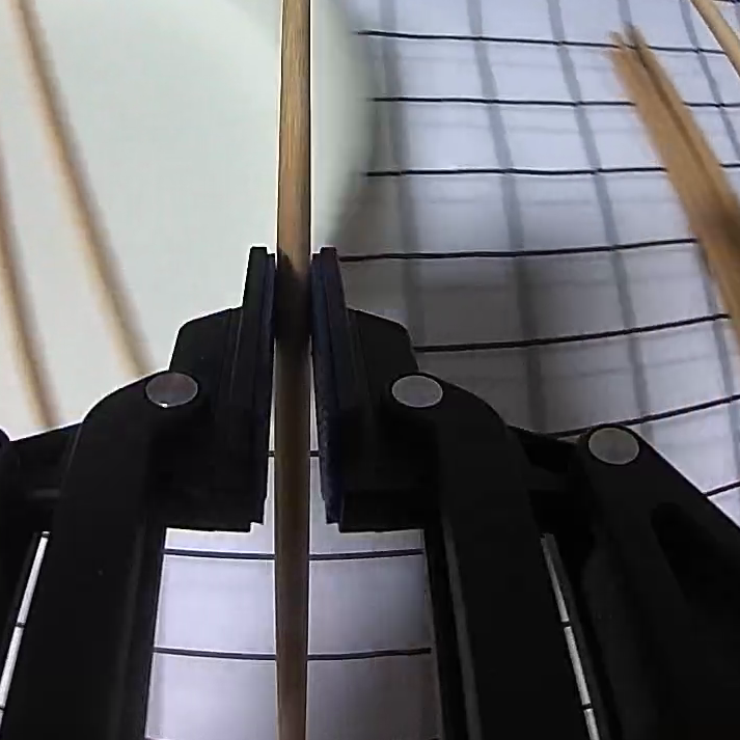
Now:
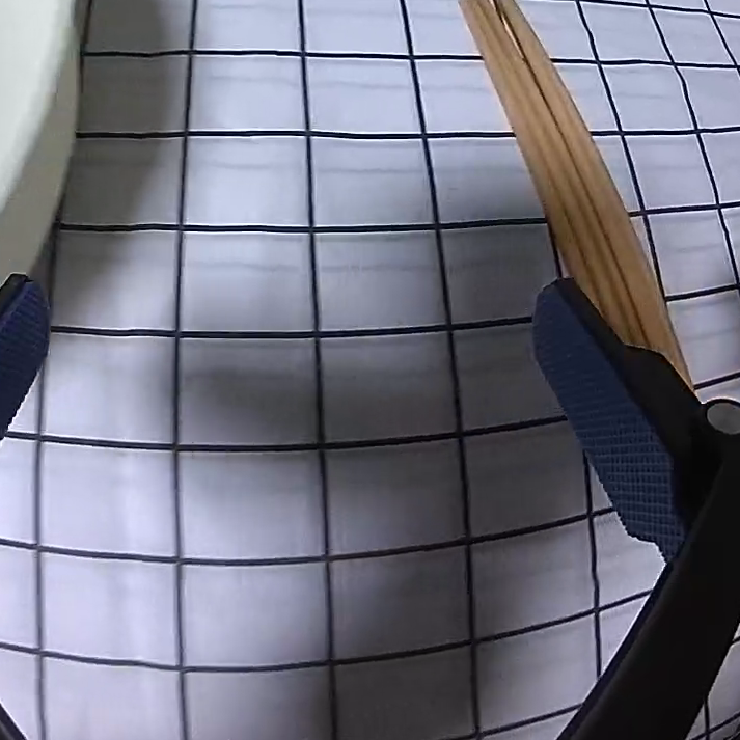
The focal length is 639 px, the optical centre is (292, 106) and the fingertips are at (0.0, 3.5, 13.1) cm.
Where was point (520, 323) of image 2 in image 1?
[682, 325]
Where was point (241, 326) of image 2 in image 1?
[468, 339]
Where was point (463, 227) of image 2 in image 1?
[632, 248]
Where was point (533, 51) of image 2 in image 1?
[672, 96]
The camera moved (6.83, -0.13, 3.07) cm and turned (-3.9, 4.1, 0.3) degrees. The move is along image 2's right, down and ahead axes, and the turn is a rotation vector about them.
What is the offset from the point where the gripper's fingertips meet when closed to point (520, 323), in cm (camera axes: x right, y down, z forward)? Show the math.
In image 1: (682, 325)
Lens distortion: too large to triangulate
Depth by eye ~ 21.3 cm
Right of the camera ~ 8.3 cm
Down from the camera ~ 7.9 cm
From the fingertips = (right, down, depth) - fingertips = (8.3, 7.9, 21.3) - (0.0, 3.5, 13.1) = (8.3, 4.4, 8.2) cm
If I closed now, would that point be between the fingertips? no
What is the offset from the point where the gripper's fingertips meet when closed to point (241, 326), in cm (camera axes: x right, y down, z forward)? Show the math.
In image 1: (468, 339)
Lens distortion: too large to triangulate
Depth by eye ~ 20.7 cm
Right of the camera ~ -1.7 cm
Down from the camera ~ 7.5 cm
From the fingertips = (right, down, depth) - fingertips = (-1.7, 7.5, 20.7) - (0.0, 3.5, 13.1) = (-1.7, 4.0, 7.6) cm
If I closed now, would that point be between the fingertips? no
